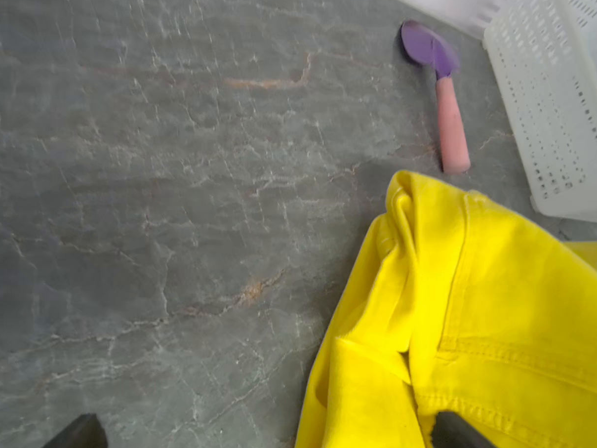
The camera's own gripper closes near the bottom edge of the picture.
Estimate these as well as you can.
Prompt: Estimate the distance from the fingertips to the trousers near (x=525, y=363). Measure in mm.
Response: 205

